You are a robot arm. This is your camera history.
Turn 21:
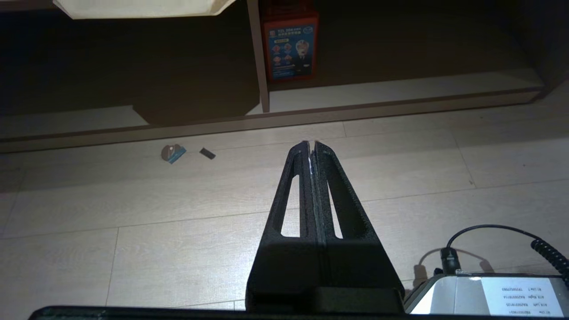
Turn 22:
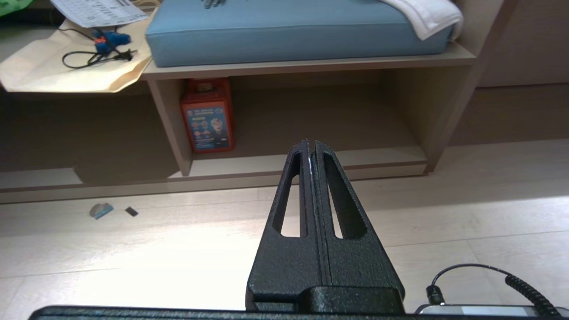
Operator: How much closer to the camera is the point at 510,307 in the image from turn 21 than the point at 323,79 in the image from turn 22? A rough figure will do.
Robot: 85 cm.
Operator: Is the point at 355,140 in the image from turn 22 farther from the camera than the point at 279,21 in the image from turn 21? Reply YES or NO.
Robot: YES.
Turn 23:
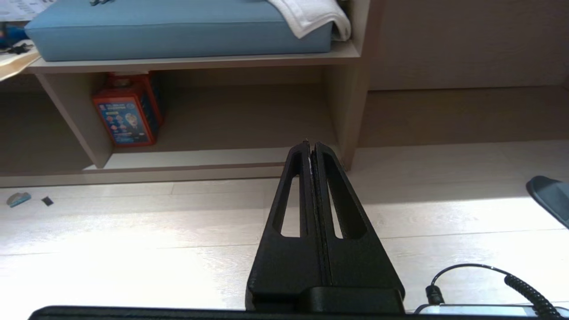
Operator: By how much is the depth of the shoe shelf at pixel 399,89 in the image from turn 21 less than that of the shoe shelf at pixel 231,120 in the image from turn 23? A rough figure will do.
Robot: 29 cm.
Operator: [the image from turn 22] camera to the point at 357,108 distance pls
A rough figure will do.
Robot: About 115 cm.
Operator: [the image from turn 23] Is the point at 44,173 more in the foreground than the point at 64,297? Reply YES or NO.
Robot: NO.
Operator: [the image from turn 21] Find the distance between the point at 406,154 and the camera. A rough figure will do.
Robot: About 80 cm.
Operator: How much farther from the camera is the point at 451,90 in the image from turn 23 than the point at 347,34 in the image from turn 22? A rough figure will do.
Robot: 71 cm.
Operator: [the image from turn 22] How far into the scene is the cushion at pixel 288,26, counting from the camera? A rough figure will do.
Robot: About 64 cm.
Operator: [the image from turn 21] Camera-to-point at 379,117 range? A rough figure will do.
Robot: About 86 cm.
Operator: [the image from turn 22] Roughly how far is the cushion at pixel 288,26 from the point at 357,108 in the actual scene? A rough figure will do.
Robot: About 58 cm.
